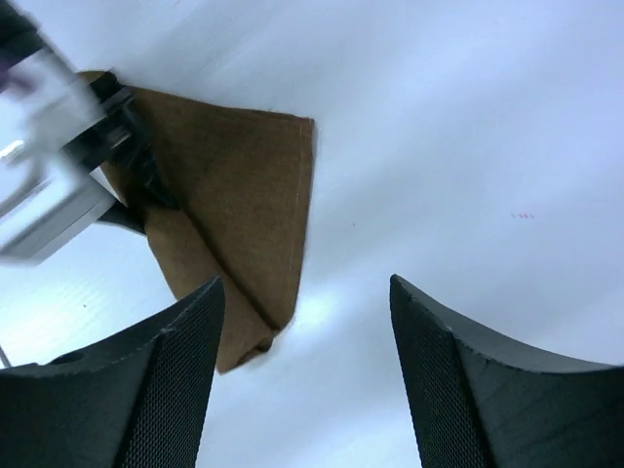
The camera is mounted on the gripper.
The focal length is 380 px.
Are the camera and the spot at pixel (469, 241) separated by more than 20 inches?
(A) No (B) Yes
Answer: (A) No
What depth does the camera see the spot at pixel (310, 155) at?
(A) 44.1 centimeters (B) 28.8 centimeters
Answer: (B) 28.8 centimeters
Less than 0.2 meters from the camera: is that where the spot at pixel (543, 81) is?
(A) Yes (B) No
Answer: (B) No
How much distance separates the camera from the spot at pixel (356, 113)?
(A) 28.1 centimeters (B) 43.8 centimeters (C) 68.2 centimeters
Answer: (A) 28.1 centimeters
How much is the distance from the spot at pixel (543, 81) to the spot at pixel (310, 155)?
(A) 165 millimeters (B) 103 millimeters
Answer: (A) 165 millimeters
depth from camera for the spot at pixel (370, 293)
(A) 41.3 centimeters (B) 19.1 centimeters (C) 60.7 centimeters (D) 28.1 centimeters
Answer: (D) 28.1 centimeters
